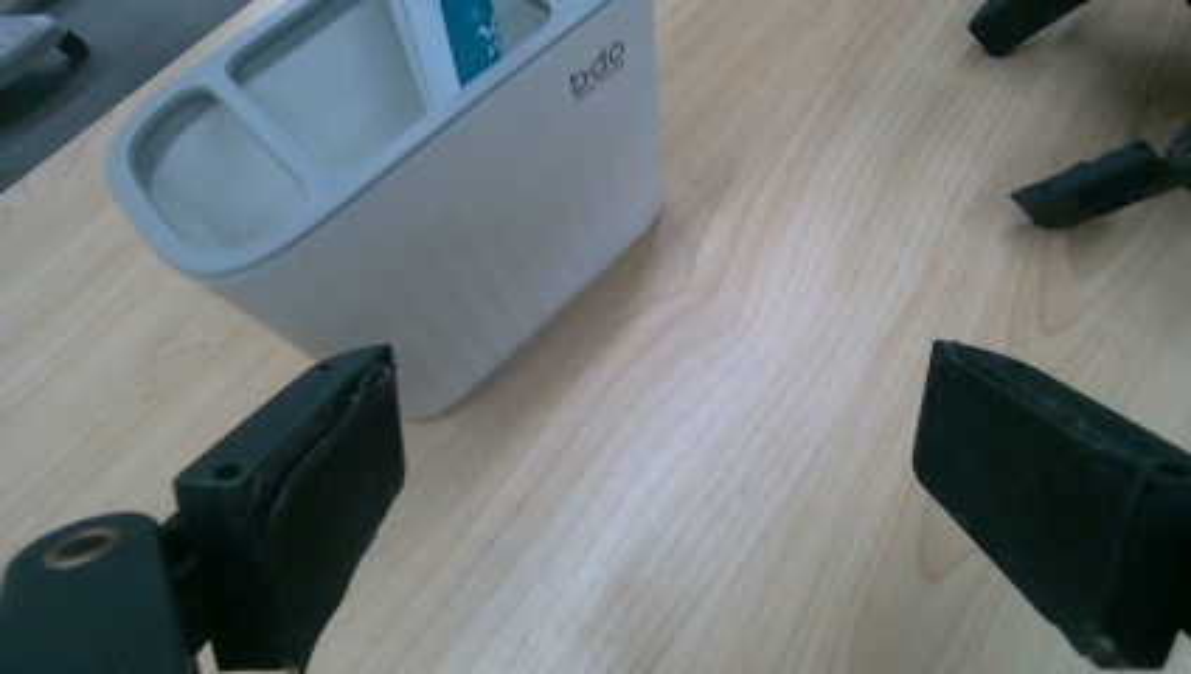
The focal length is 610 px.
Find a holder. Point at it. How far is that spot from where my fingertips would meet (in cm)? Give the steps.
Where the fingertips would meet: pixel (647, 377), depth ≈ 11.4 cm
Holder: pixel (422, 181), depth ≈ 14.7 cm
Forward = object depth − fingertip depth = 14.7 − 11.4 = 3.3 cm
Right of the fingertips ≈ -5.1 cm
Down from the fingertips ≈ -4.5 cm
Distance = √(forward² + right² + down²) = √(3.3² + (-5.1)² + (-4.5)²) = 7.6 cm
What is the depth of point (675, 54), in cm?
30.1
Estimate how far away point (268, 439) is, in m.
0.068
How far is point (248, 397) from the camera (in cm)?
25.0
